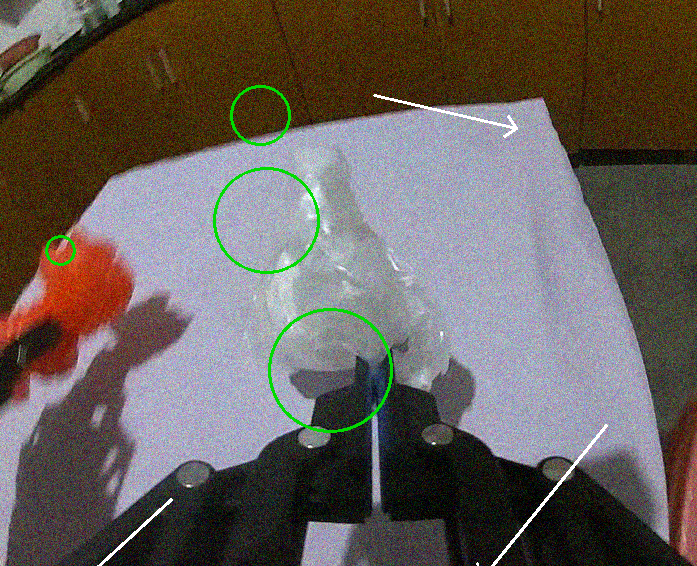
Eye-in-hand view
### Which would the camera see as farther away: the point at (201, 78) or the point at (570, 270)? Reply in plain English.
Looks like the point at (201, 78).

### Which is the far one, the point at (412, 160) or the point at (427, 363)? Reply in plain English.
the point at (412, 160)

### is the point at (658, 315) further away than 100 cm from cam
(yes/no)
no

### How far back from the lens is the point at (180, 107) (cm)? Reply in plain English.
It's about 101.3 cm away.

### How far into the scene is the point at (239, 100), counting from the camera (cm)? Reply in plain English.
The point at (239, 100) sits about 98.4 cm away.

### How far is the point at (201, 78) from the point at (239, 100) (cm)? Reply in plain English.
~13.5 cm

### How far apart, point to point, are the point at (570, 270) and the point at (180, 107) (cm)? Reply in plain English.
About 116.3 cm.

